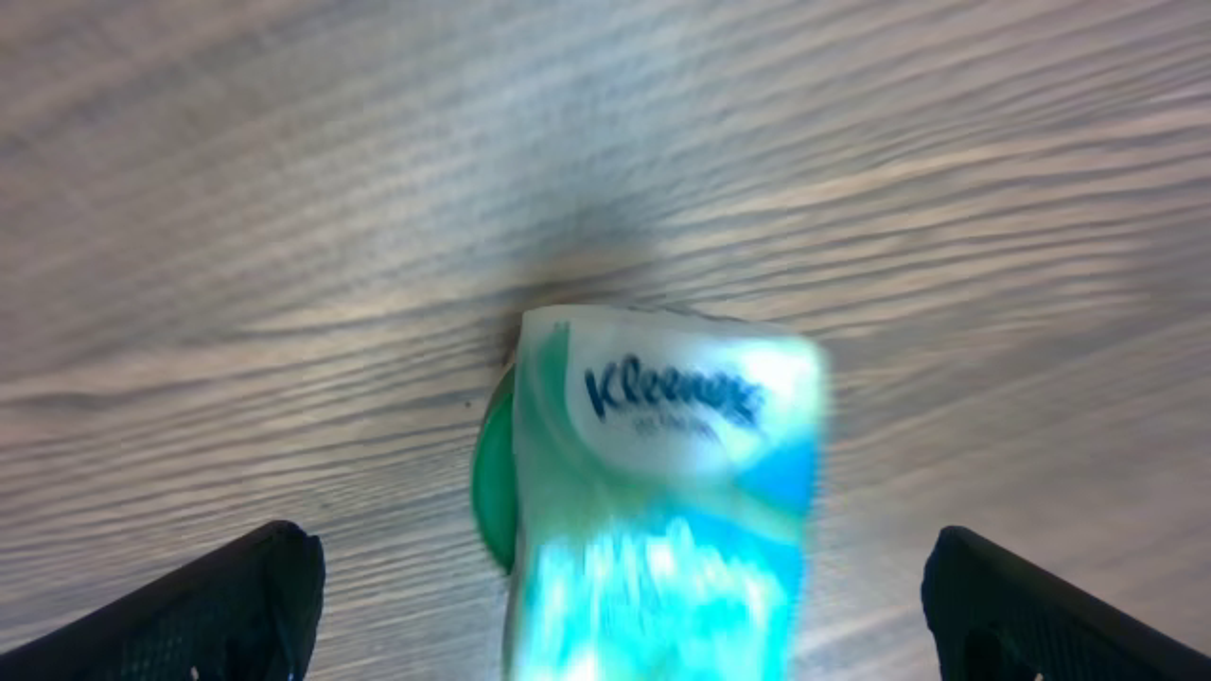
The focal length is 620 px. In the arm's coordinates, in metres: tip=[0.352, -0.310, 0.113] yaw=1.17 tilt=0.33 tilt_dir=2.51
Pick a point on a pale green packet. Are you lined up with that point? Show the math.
Pale green packet: pixel (666, 424)
Spot straight below the gripper: (598, 538)
Error right in the picture ~ 0.011 m
Error up in the picture ~ 0.020 m
Picture right, in the arm's axes = (cos(yaw), sin(yaw)) = (cos(1.17), sin(1.17)) = (0.390, 0.921)
Picture up, in the arm's axes = (-sin(yaw), cos(yaw)) = (-0.921, 0.390)
Move = error right * picture right + error up * picture up = 0.011 * (0.390, 0.921) + 0.020 * (-0.921, 0.390) = (-0.014, 0.018) m
Goal = tip + move = (0.352, -0.310) + (-0.014, 0.018) = (0.338, -0.292) m
Length of the move = sqrt((-0.014)**2 + 0.018**2) = 0.023 m
Lined up (within 0.02 m)? 0.023 >= 0.02, so no
